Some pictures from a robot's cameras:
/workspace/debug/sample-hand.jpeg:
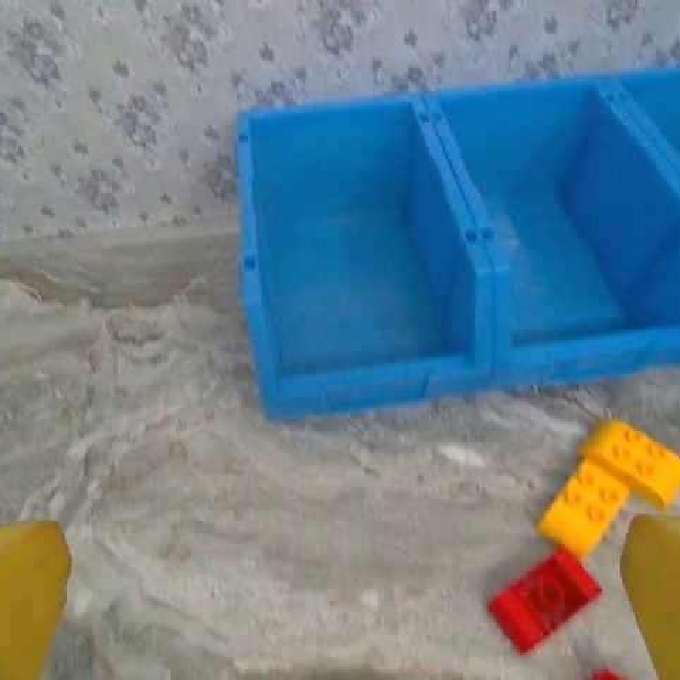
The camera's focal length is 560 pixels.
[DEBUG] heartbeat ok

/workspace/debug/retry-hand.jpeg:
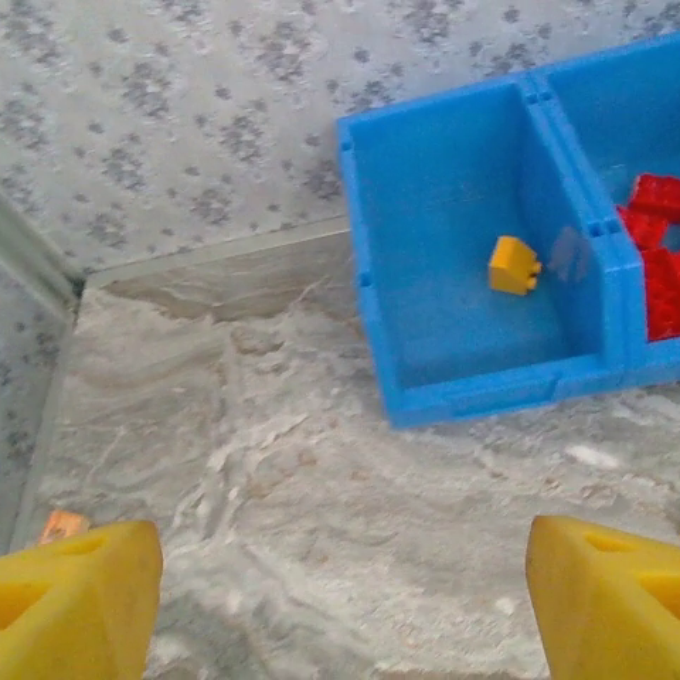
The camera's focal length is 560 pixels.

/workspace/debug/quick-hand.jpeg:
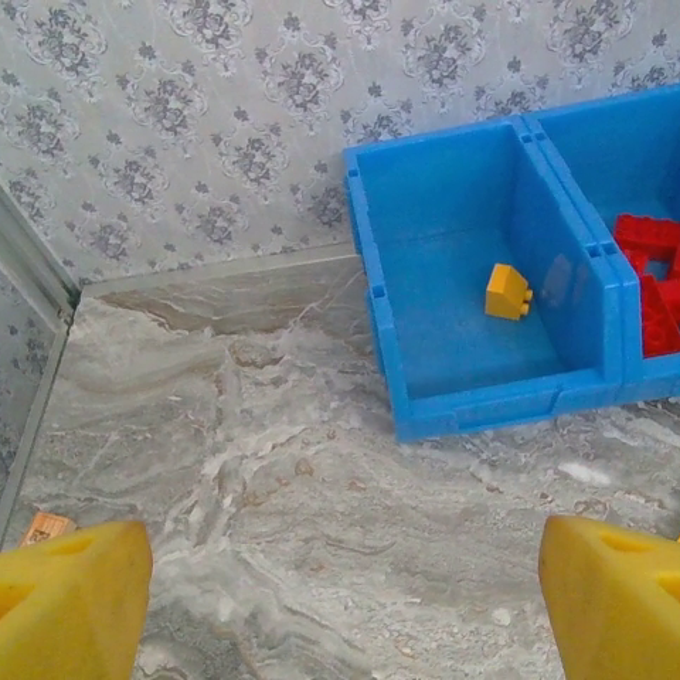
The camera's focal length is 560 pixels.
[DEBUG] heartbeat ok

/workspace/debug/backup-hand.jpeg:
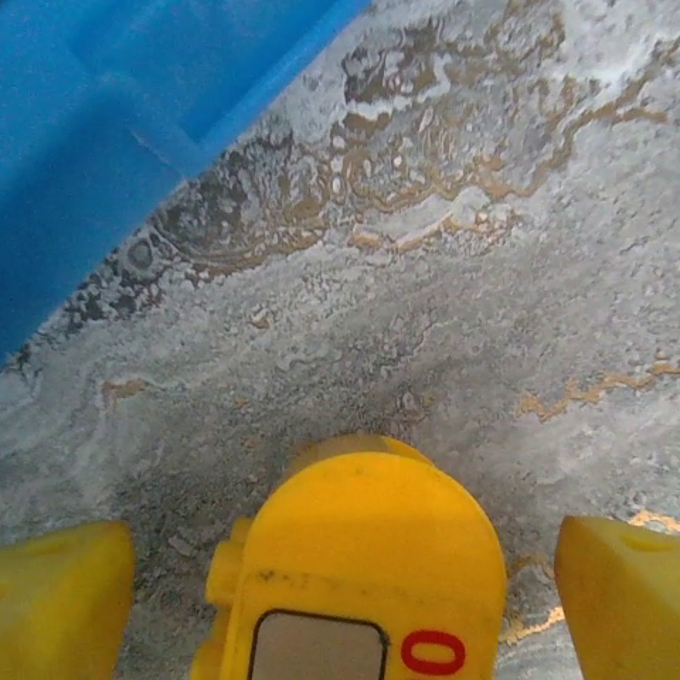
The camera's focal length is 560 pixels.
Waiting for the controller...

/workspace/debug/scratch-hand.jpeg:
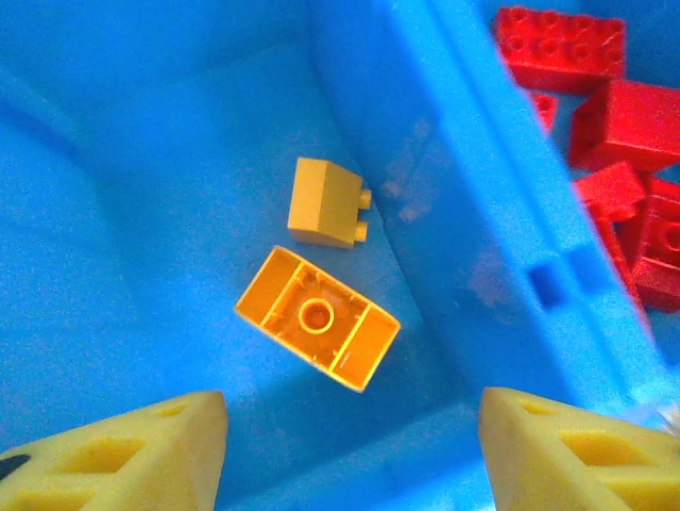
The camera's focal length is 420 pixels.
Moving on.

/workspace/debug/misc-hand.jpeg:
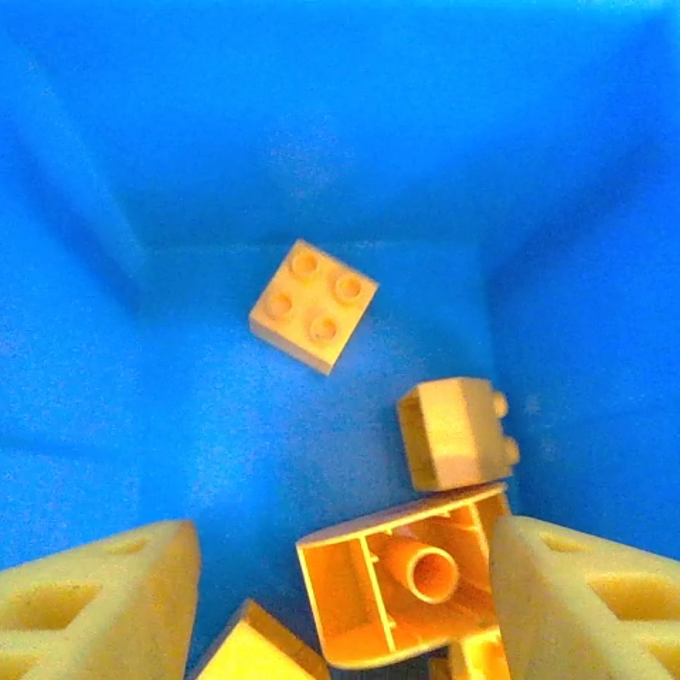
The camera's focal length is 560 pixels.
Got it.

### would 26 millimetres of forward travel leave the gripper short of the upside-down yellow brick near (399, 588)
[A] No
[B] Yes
B

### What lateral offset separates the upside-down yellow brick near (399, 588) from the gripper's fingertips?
right 16 millimetres

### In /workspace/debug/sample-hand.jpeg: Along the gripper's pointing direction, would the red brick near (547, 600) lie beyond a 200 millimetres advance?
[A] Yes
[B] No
B

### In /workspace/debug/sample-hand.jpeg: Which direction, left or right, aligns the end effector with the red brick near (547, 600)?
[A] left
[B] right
B

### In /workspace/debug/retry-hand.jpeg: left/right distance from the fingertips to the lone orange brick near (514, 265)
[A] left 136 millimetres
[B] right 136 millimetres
B

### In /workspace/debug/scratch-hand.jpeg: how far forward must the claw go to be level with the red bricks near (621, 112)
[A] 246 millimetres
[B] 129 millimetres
B

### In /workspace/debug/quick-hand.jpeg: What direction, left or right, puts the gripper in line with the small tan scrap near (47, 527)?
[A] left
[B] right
A

